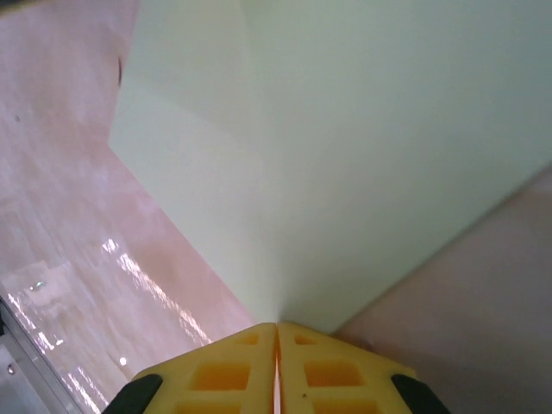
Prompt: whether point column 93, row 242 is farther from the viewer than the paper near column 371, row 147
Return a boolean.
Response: true

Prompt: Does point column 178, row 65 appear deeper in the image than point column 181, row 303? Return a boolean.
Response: false

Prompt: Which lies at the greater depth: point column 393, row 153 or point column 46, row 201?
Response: point column 46, row 201

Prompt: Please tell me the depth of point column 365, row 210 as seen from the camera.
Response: 70mm

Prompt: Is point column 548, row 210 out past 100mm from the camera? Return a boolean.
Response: false

